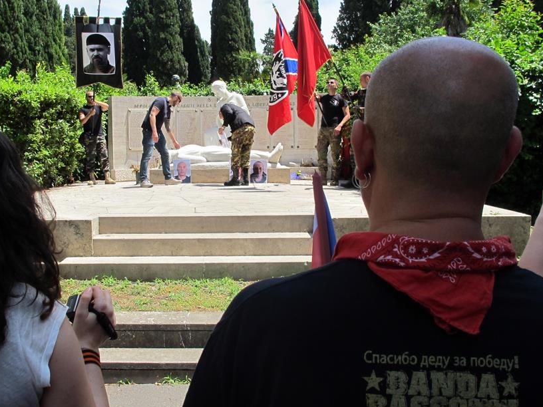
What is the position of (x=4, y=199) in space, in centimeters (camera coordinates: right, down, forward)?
(-66, -1, 153)

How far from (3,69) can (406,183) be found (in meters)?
20.6

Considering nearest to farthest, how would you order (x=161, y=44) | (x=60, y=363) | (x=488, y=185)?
(x=488, y=185) < (x=60, y=363) < (x=161, y=44)

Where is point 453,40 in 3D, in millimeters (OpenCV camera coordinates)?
(332, -298, 1121)

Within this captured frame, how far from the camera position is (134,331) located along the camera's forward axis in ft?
16.7

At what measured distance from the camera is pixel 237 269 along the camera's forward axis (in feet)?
21.6

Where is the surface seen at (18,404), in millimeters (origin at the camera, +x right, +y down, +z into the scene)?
(-589, 467, 1429)

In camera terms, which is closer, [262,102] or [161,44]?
[262,102]

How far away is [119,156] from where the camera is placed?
1764cm

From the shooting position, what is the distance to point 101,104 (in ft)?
44.2

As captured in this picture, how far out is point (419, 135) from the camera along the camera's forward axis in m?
1.07

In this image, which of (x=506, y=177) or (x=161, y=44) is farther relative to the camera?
(x=161, y=44)

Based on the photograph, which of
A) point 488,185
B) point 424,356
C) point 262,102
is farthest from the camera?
point 262,102

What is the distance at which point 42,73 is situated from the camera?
15.1 m

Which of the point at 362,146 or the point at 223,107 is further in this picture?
the point at 223,107

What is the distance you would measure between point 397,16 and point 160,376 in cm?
3056

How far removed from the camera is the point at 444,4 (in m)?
27.6

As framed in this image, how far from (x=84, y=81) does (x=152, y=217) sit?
9017mm

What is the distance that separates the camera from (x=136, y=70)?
144 ft

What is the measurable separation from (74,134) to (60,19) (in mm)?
34707

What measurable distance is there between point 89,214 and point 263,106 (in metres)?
11.6

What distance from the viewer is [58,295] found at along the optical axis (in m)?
1.61

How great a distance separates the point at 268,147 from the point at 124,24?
32.1 metres
